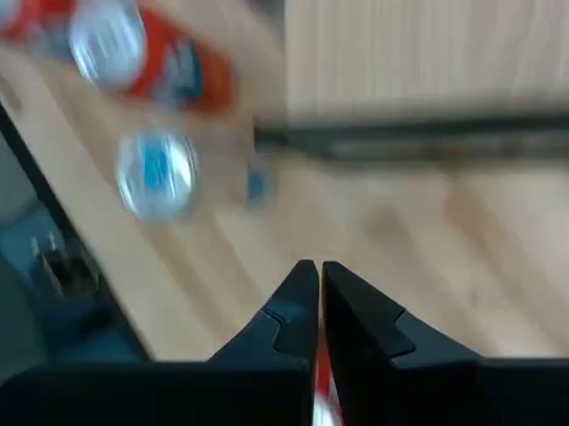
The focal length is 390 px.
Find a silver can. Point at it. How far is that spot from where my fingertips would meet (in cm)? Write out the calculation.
Where the fingertips would meet: at (326, 279), depth ≈ 10.9 cm
Silver can: at (158, 156), depth ≈ 21.8 cm
Ahead = object depth − fingertip depth = 21.8 − 10.9 = 10.9 cm
Right of the fingertips ≈ -8.2 cm
Down from the fingertips ≈ -5.0 cm
Total distance = √(ahead² + right² + down²) = √(10.9² + (-8.2)² + (-5.0)²) = 14.5 cm
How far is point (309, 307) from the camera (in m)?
0.08
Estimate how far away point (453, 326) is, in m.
0.30
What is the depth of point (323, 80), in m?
0.17
